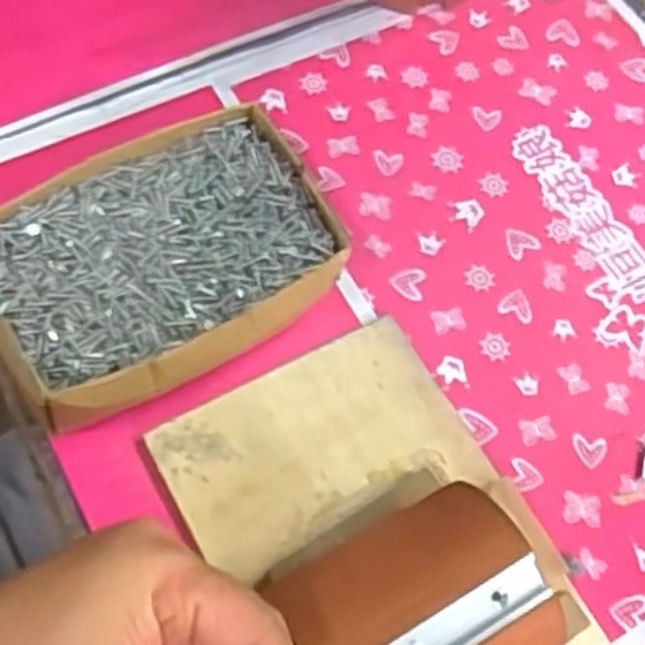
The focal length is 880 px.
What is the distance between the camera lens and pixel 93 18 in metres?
0.538

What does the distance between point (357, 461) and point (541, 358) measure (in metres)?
0.119

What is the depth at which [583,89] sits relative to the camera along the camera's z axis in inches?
21.72

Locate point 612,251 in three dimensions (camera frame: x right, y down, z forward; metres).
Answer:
(0.166, -0.041, 0.507)

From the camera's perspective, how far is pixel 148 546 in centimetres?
27.4

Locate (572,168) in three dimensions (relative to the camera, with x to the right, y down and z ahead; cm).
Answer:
(15.0, -9.2, 52.7)

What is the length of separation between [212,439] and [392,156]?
8.06 inches

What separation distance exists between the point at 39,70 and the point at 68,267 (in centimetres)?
16.7

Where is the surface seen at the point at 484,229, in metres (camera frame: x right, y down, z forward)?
(0.093, -0.054, 0.506)

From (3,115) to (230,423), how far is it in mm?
235

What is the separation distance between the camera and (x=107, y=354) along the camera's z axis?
405 millimetres

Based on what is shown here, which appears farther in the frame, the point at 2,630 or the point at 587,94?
the point at 587,94

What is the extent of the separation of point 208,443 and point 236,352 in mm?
47

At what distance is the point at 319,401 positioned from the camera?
0.446 metres

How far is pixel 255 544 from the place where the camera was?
0.413m

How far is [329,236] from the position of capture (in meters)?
0.440

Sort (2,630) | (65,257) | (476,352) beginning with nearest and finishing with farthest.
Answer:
(2,630), (65,257), (476,352)

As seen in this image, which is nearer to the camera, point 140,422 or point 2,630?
point 2,630

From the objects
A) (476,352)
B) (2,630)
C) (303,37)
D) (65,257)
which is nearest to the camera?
(2,630)

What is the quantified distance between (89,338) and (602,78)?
0.360 metres

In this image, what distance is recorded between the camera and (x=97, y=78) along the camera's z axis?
0.518 metres

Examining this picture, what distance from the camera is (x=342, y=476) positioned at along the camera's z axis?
0.431 m

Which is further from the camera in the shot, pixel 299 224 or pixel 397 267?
pixel 397 267
